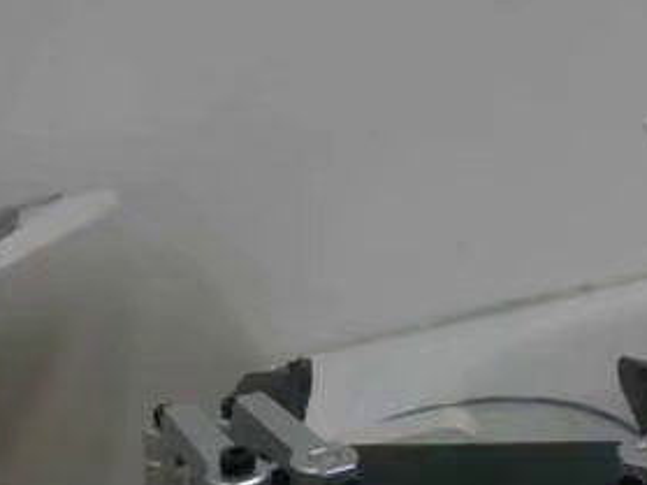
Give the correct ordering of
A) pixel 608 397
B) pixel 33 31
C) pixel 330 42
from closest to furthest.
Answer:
pixel 608 397
pixel 330 42
pixel 33 31

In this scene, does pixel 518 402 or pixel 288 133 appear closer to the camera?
pixel 518 402

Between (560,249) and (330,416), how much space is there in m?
0.270

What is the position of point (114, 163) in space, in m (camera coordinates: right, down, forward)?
(-0.202, -0.079, 0.781)

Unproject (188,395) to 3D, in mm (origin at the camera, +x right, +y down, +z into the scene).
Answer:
(-137, 159, 833)

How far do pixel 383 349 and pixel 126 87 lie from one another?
352mm

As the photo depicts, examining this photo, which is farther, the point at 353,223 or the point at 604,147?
the point at 353,223

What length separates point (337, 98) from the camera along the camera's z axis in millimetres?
717

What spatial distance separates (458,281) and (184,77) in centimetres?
32.7

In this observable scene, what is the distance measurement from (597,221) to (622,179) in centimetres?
4.6

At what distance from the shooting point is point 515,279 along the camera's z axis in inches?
28.62

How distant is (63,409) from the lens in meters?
0.868

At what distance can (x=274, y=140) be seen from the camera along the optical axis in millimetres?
741

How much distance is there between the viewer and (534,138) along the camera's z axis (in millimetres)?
689

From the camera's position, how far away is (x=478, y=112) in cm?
69.4

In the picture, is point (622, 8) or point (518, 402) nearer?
point (518, 402)

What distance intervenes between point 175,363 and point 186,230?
144 mm

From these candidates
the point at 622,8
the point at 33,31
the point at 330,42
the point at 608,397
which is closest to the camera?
the point at 608,397

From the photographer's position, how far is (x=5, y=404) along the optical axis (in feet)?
2.888

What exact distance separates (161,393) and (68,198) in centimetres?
26.2

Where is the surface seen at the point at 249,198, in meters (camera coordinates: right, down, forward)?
(-0.070, -0.044, 0.762)

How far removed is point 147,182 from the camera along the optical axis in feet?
2.555

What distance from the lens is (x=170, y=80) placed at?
74.7cm
